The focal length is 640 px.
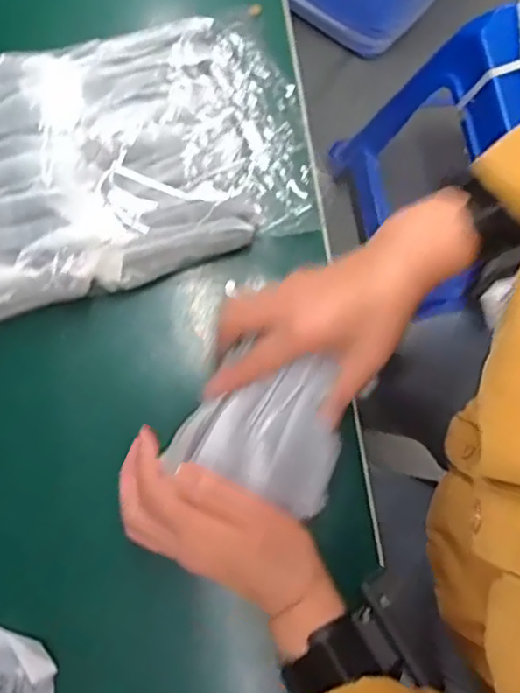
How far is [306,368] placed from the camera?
16.57 inches

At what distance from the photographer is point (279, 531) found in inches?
16.03

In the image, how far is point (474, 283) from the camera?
16.36 inches

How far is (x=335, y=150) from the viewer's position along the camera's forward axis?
1.35 metres

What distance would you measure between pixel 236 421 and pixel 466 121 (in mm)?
629

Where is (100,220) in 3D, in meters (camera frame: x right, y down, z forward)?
(-0.119, -0.095, 0.454)

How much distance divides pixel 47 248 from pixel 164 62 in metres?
0.19

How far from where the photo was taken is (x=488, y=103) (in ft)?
2.66

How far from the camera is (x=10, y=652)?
1.516ft

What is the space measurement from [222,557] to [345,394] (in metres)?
0.13

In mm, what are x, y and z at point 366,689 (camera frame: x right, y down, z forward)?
(58, 193, 398)

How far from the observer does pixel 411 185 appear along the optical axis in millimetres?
1337

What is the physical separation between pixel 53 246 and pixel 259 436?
0.643ft

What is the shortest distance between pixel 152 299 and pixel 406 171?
98.6 centimetres

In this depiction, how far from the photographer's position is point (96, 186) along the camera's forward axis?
0.46 m

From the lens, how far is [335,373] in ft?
1.38

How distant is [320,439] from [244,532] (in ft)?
0.25

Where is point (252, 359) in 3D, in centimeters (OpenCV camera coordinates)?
(-0.7, 0.5, 43.0)
